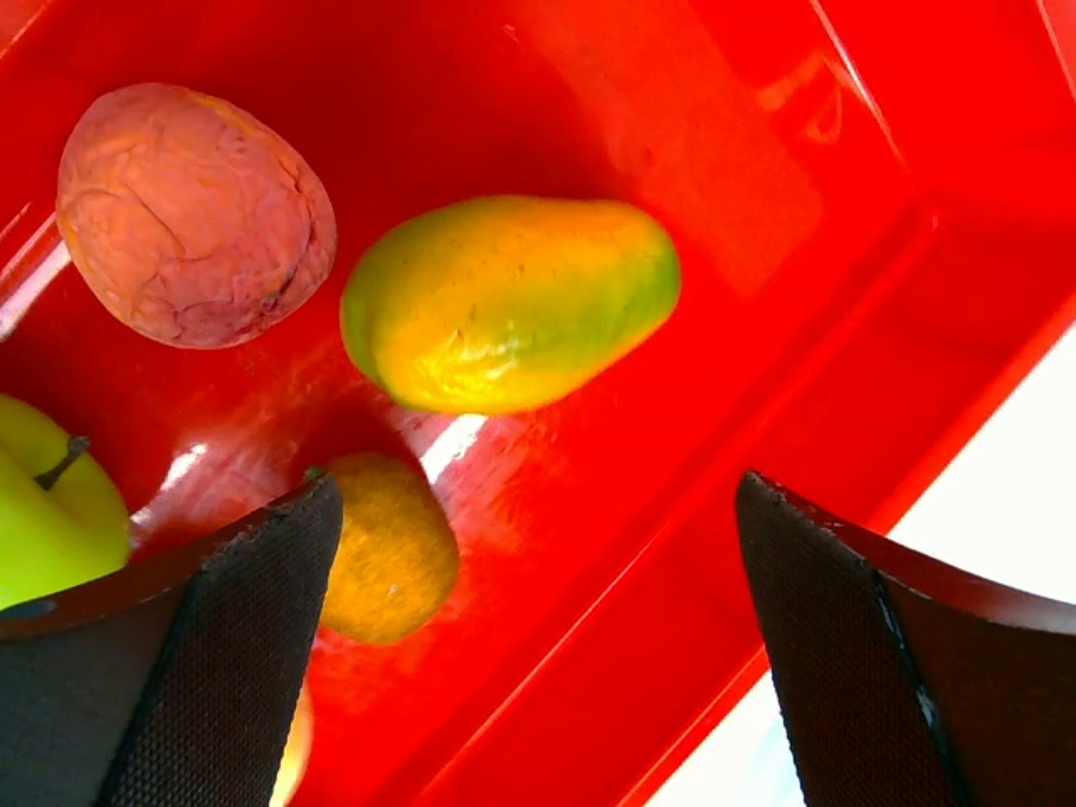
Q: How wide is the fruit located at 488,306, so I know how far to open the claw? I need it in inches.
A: My estimate is 2.5in.
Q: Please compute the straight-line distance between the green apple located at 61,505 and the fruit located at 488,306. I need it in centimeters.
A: It's about 12.7cm.
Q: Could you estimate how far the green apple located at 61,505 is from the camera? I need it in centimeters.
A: About 17.5cm.
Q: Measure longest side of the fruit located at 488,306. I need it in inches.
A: It measures roughly 4.1in.
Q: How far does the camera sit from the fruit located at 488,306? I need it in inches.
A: Roughly 6.9in from the viewpoint.
